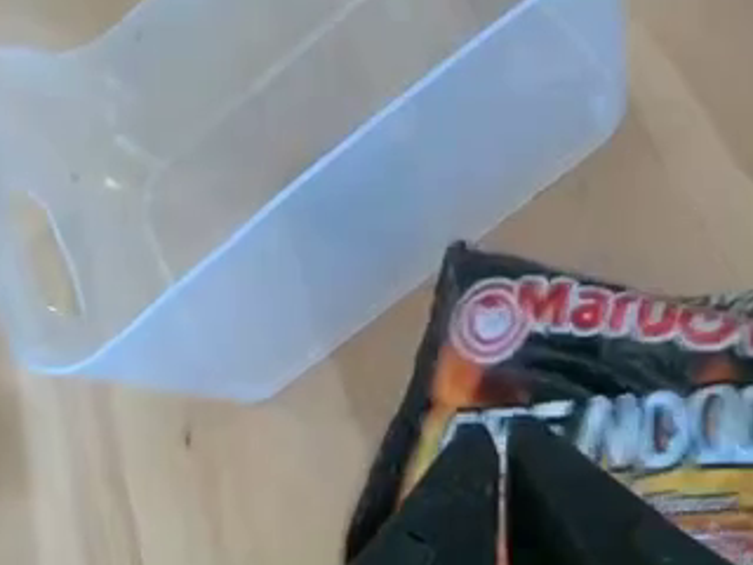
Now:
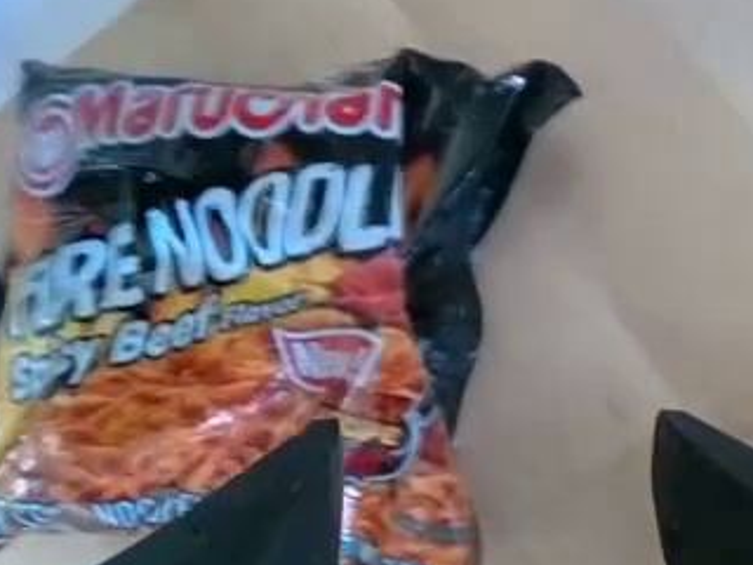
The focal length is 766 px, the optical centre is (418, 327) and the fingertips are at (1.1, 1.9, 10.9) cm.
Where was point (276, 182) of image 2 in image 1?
[722, 394]
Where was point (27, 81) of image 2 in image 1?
[459, 257]
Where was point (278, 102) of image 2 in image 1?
[722, 323]
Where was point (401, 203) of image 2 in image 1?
out of view
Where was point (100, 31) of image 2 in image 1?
[508, 216]
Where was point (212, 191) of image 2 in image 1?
[661, 392]
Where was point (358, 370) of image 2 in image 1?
out of view
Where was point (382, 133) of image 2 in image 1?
out of view
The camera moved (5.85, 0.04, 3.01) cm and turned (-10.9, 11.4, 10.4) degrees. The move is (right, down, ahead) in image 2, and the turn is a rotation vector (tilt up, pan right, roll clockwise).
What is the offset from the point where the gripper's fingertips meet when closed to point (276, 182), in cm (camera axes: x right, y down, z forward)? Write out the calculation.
Same point in image 1: (722, 394)
Lens distortion: small
Corrected for the turn = (722, 394) rotated by (10.9, -11.4, -10.4) degrees = (552, 208)
Shift in x = 552 - 276 = 276 px
Pixels from centre = 552 - 418 = 134 px
Depth = (focal length * move right - pixels from centre * move ahead) / shift = (766 * 5.85 - 134 * 3.01) / 276 = (4481.1 - 403.34) / 276 = 4077.76 / 276 = 14.8 cm
Right of the camera = (x - centre x) * depth / focal length = (276 - 418) * 14.8 / 766 = -2.7 cm
Down from the camera = (y - centre y) * depth / focal length = (182 - 327) * 14.8 / 766 = -2.8 cm
From the fingertips = (right, down, depth) - fingertips = (-2.7, -2.8, 14.8) - (1.1, 1.9, 10.9) = (-3.8, -4.7, 3.9) cm
Between the fingers? no
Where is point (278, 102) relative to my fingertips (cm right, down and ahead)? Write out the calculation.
Same point in image 1: (722, 323)
Lens distortion: small
Corrected for the turn = (722, 323) rotated by (10.9, -11.4, -10.4) degrees = (544, 140)
Shift in x = 544 - 278 = 266 px
Pixels from centre = 544 - 418 = 126 px
Depth = (focal length * move right - pixels from centre * move ahead) / shift = (766 * 5.85 - 126 * 3.01) / 266 = (4481.1 - 379.26) / 266 = 4101.84 / 266 = 15.4 cm
Right of the camera = (x - centre x) * depth / focal length = (278 - 418) * 15.4 / 766 = -2.8 cm
Down from the camera = (y - centre y) * depth / focal length = (102 - 327) * 15.4 / 766 = -4.5 cm
From the fingertips = (right, down, depth) - fingertips = (-2.8, -4.5, 15.4) - (1.1, 1.9, 10.9) = (-3.9, -6.4, 4.5) cm
Between the fingers? no
